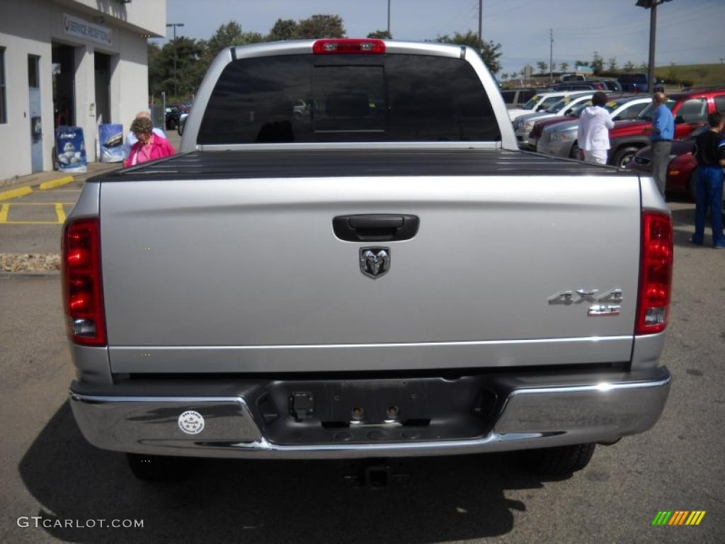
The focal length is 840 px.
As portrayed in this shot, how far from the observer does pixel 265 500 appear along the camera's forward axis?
4090 mm

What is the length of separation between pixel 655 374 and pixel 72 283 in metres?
2.25

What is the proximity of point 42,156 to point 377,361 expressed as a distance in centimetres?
1956

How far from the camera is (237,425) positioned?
3064 mm

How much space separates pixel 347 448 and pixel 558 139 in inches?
684

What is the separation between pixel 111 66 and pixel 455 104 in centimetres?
2392

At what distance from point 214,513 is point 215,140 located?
2.28 m

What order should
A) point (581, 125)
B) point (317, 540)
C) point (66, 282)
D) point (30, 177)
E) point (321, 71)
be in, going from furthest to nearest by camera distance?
point (30, 177) > point (581, 125) > point (321, 71) > point (317, 540) > point (66, 282)

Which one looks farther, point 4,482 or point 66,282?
point 4,482

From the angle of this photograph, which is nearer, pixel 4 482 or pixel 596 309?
pixel 596 309

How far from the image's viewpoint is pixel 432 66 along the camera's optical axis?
5.26 meters

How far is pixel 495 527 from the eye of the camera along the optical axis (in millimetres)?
3803

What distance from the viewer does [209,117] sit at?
516 cm

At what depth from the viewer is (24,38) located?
19.2 metres

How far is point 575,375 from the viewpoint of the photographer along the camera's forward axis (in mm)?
3225

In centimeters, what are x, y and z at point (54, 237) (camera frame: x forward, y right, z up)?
(1152, -422, 47)

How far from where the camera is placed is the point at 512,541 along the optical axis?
3.67 m

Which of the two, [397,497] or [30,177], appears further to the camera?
[30,177]

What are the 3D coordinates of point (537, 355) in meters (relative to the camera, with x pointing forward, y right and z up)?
(3.20, 0.66, -0.32)

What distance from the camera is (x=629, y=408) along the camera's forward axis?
3.19m

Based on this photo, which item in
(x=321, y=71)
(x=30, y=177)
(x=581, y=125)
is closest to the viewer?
(x=321, y=71)

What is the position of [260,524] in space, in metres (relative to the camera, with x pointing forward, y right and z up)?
(3.84, -0.46, -1.15)

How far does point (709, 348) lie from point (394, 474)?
4.18 meters
